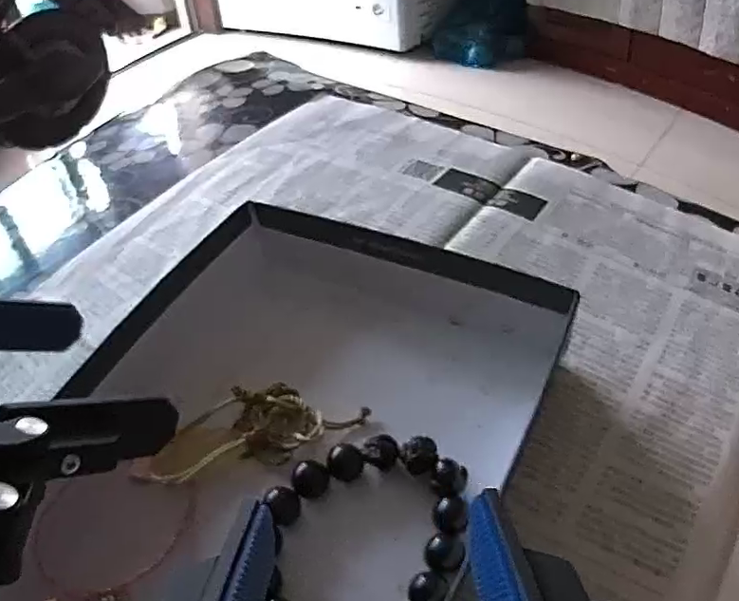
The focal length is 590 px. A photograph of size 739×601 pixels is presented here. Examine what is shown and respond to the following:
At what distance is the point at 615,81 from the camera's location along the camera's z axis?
4.775 feet

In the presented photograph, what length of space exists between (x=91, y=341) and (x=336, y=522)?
173 mm

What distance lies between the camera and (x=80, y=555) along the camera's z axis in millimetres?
197

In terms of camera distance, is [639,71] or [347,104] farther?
[639,71]

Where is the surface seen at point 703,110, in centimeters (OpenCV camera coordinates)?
(87.6, -52.9, 131.7)

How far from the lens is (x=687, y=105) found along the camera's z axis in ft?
4.40

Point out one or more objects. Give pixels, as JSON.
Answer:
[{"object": "black bead bracelet", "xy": [375, 550]}]

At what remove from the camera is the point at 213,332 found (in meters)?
0.28

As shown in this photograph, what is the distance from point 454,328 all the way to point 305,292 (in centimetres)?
7.6

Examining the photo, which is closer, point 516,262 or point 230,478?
point 230,478

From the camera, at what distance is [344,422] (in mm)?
233

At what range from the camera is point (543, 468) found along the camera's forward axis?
0.708 ft

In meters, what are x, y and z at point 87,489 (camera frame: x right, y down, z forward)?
(-0.120, 0.077, 0.218)

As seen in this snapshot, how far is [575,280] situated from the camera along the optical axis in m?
0.29

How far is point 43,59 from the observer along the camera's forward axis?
46.28 inches

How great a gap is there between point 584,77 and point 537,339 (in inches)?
59.52

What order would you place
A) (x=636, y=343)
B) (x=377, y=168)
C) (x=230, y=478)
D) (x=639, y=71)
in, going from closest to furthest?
(x=230, y=478) → (x=636, y=343) → (x=377, y=168) → (x=639, y=71)

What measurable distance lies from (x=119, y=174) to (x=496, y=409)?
336mm
